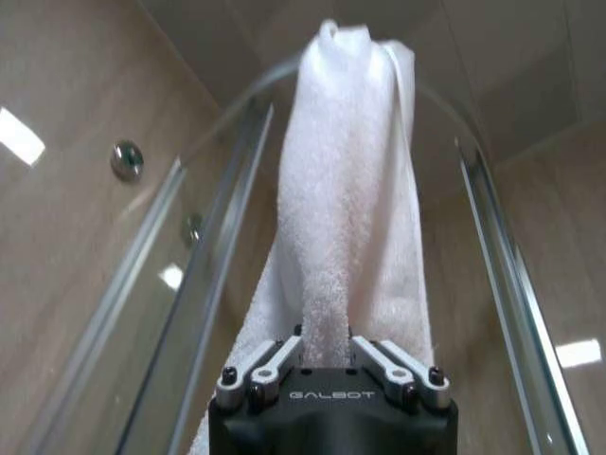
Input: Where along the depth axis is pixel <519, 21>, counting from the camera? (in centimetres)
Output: 96.5 centimetres
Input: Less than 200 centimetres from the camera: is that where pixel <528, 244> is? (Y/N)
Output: Y
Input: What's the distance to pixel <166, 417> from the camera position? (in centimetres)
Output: 43.0 centimetres
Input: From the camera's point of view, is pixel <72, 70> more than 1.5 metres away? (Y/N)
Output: N
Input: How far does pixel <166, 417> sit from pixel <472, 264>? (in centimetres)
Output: 110.7 centimetres
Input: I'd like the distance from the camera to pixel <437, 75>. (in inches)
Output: 43.0 inches
